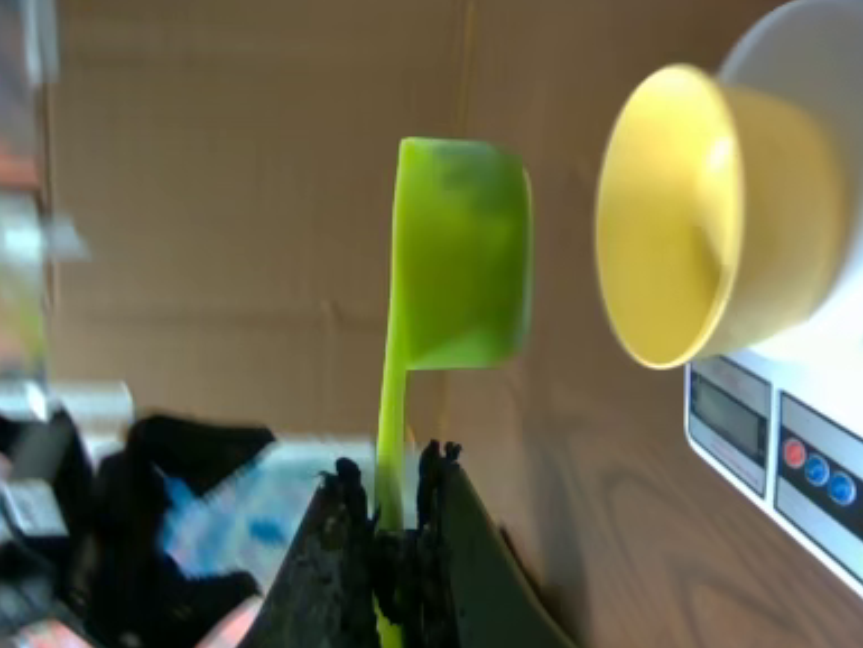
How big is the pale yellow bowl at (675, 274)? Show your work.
Real span ≈ 9.5 cm
Edges: (722, 84), (722, 353)
Span in pixels = 353 − 84 = 269 px
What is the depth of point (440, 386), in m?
1.123
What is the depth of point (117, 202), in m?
1.045
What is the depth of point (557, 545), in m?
0.610
